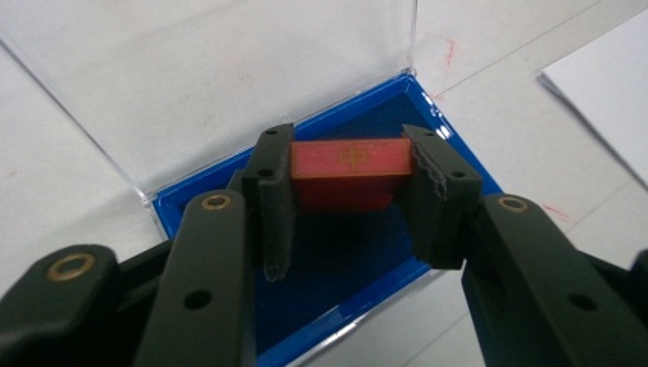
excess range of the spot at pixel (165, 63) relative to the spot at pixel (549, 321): 0.127 m
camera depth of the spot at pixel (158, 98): 0.168 m
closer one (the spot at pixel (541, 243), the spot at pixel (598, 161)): the spot at pixel (541, 243)
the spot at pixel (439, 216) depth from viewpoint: 0.078 m
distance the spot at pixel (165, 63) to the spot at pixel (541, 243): 0.185 m
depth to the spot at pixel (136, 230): 0.146 m
